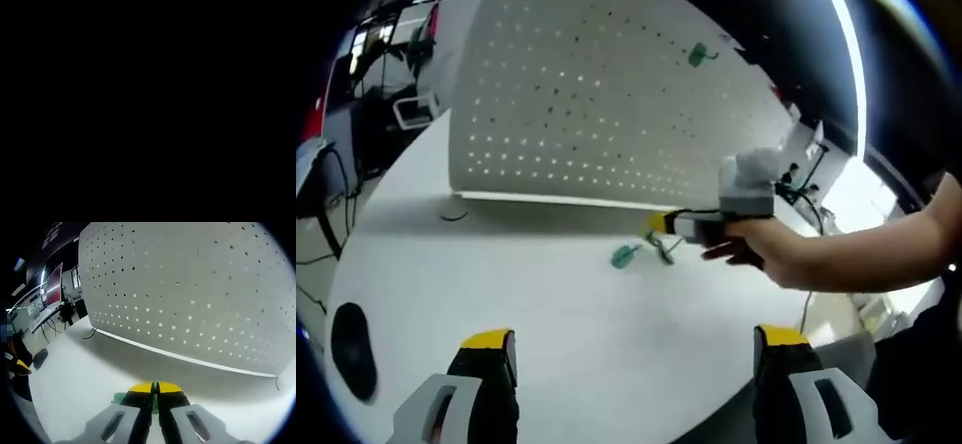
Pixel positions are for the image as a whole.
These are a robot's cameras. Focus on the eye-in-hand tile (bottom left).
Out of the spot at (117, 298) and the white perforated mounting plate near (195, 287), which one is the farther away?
The spot at (117, 298)
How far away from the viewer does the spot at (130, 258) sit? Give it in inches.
5.0 inches
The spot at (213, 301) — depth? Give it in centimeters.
11.9 centimeters
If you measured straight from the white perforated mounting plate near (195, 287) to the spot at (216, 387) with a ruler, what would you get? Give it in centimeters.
18.7 centimeters
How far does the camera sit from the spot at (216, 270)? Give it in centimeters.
9.1 centimeters
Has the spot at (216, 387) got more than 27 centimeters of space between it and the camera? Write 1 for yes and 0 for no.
0
